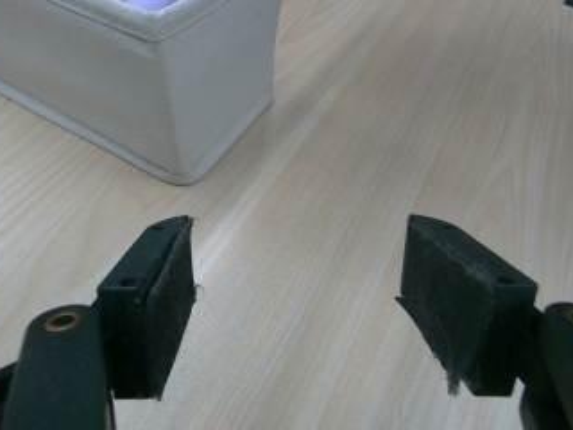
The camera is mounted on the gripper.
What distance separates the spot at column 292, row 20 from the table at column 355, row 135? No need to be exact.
142 mm.

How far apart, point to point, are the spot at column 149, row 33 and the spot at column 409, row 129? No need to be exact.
191 mm.

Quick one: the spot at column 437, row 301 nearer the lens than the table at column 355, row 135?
Yep.

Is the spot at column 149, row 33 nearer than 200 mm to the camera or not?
Yep.

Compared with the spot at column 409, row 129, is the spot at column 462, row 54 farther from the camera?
Yep.

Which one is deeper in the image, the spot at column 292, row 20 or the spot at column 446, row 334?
The spot at column 292, row 20.

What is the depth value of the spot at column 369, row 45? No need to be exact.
331 mm.

